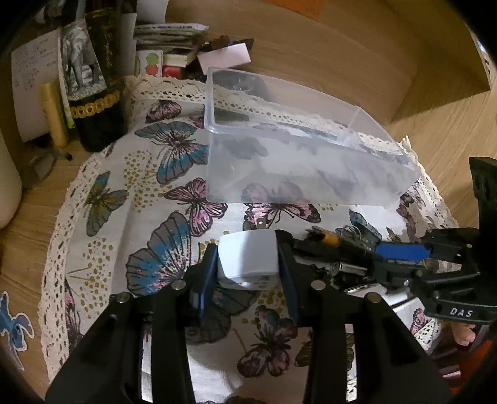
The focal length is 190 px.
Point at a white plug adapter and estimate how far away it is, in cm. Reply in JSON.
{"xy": [247, 258], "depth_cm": 10.0}
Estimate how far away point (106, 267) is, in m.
0.097
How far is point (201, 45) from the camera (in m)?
0.208
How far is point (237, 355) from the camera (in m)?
0.089
